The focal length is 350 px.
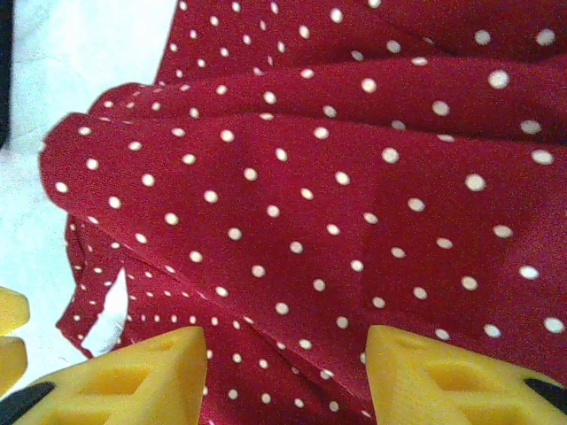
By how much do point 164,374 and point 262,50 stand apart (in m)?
0.114

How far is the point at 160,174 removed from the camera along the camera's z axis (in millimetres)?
110

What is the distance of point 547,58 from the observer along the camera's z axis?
9.0 cm

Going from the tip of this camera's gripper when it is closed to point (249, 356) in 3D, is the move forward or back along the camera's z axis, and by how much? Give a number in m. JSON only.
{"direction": "forward", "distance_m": 0.045}

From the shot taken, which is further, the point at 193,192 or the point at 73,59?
the point at 73,59

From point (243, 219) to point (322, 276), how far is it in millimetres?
30

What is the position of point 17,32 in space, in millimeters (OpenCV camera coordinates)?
(-175, -121, 230)

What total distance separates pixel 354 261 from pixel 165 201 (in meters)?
0.061

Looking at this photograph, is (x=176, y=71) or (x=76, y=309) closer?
(x=176, y=71)

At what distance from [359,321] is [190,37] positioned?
5.29 inches

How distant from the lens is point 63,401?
0.058 meters

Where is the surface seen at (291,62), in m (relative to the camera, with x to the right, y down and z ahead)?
(0.004, -0.054, 0.123)

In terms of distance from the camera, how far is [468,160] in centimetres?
8.4

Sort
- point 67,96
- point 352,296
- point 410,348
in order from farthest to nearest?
point 67,96 → point 352,296 → point 410,348

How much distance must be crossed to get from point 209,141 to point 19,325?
15.9 cm

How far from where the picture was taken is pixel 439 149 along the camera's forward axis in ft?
0.281

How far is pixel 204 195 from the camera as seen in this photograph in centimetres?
10.8

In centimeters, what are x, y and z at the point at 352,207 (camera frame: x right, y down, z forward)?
(2.0, -0.2, 9.7)

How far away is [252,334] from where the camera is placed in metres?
0.140

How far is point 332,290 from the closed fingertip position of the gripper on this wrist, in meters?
0.022

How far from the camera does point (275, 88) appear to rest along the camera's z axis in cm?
10.8

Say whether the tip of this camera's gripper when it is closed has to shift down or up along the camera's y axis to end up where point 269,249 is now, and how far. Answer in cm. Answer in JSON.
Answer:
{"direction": "up", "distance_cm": 2.4}

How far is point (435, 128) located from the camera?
9.1cm

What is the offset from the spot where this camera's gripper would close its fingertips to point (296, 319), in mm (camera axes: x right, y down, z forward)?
(4, -3, 11)

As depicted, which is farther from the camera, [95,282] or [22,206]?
[22,206]

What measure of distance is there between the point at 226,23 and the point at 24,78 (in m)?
0.177

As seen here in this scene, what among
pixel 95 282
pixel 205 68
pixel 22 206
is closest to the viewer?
pixel 205 68
